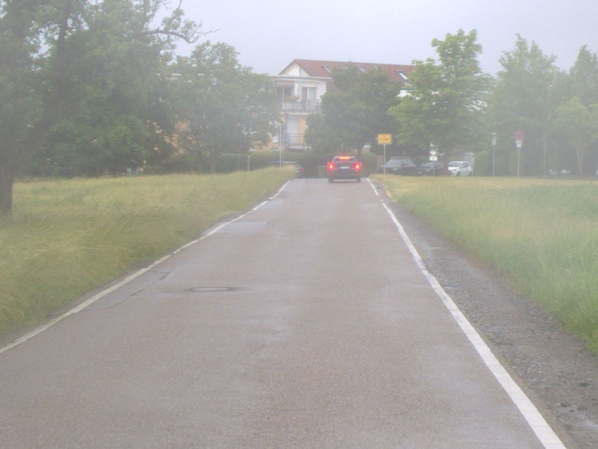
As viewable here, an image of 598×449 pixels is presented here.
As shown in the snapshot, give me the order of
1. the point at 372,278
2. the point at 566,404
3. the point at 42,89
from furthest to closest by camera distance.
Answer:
1. the point at 42,89
2. the point at 372,278
3. the point at 566,404

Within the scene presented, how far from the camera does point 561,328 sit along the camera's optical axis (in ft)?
57.0

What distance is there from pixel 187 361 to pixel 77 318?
5109 millimetres

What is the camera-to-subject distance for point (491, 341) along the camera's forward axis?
52.2ft

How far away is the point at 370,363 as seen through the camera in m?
14.1

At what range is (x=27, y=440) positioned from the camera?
10332mm

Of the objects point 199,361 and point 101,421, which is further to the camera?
point 199,361

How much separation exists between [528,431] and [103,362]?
467cm

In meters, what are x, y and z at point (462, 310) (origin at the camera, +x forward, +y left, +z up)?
(19.18, -1.75, -0.91)

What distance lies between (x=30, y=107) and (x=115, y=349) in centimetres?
2465

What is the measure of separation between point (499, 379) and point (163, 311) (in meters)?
6.85

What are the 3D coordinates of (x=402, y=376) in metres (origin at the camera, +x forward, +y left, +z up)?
(13.10, -0.75, -1.10)

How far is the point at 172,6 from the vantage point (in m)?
39.9

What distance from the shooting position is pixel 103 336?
1653 centimetres

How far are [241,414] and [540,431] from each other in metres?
1.86

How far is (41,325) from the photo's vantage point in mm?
18687

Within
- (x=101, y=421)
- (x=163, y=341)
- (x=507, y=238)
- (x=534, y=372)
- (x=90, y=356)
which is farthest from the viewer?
(x=507, y=238)

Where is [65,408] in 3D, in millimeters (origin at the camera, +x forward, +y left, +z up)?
(11555, 1495, -1169)

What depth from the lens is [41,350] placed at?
1554 centimetres

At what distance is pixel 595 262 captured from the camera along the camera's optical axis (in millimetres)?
21212

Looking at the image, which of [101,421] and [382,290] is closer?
[101,421]

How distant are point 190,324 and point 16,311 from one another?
2.71m

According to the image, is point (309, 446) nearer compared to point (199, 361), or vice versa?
point (309, 446)
